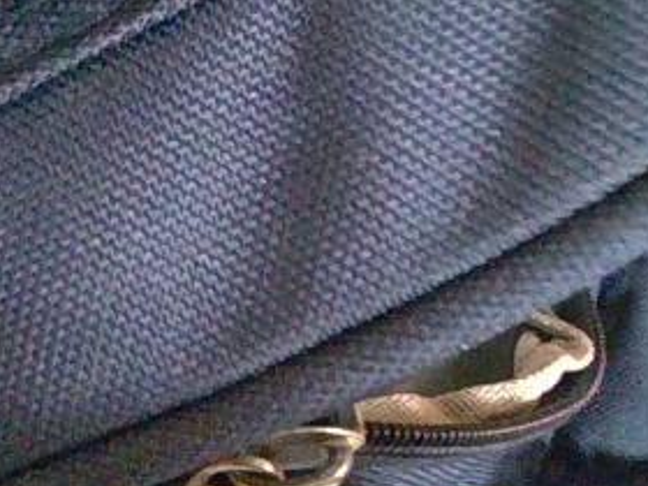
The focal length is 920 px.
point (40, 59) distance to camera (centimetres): 6.6
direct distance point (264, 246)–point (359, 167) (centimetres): 0.9
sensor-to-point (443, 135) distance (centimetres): 6.4
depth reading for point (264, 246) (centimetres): 6.6
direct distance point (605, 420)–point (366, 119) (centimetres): 9.8
